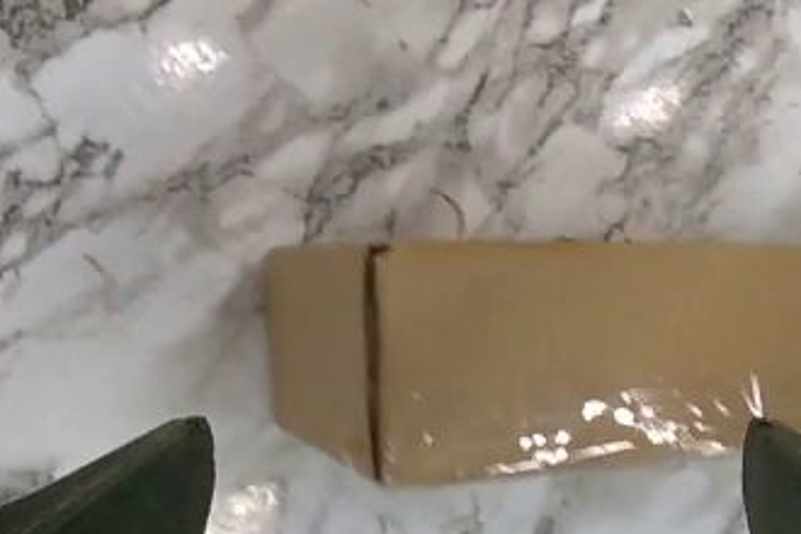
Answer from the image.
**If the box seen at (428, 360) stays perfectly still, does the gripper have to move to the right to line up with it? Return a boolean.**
false

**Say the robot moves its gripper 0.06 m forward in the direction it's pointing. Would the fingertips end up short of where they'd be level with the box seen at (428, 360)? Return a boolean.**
false

